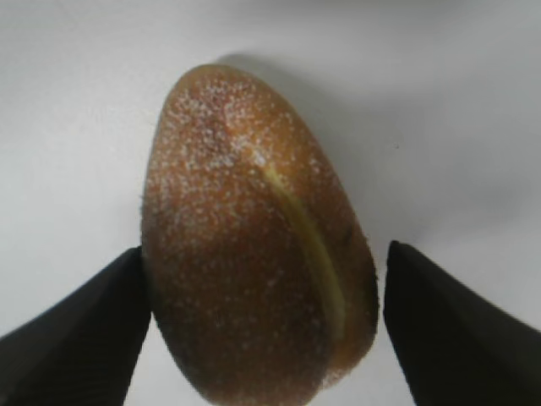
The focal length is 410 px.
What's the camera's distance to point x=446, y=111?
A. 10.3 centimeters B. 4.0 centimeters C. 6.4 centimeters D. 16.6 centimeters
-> D. 16.6 centimeters
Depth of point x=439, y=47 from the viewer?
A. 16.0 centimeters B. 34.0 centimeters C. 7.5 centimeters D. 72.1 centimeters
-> A. 16.0 centimeters
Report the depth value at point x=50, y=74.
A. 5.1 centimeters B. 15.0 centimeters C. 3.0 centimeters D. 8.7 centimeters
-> B. 15.0 centimeters
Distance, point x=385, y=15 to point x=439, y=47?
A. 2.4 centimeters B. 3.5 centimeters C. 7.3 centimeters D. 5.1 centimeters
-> A. 2.4 centimeters
